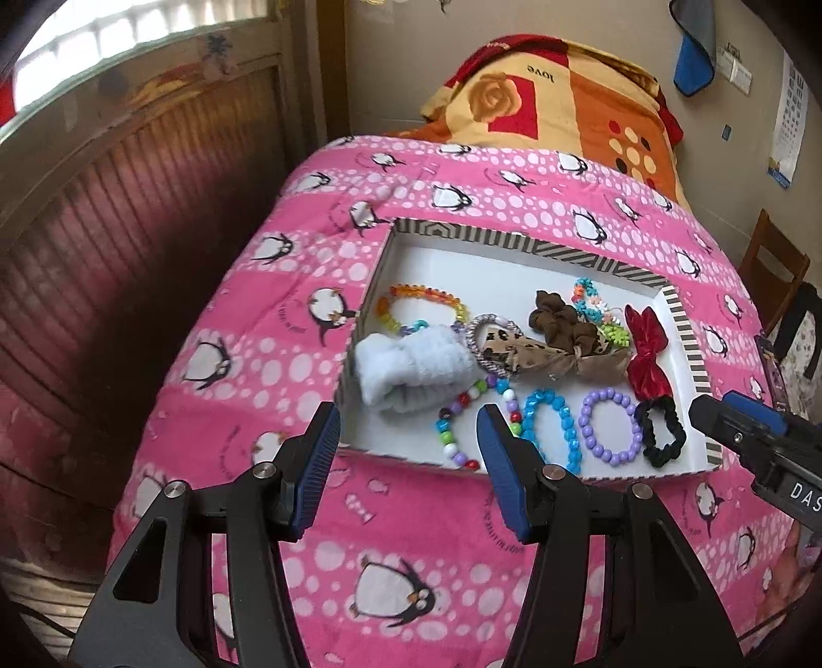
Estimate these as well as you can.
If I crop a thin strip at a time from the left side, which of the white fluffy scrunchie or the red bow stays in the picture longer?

the red bow

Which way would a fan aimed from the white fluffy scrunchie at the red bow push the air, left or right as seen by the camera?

right

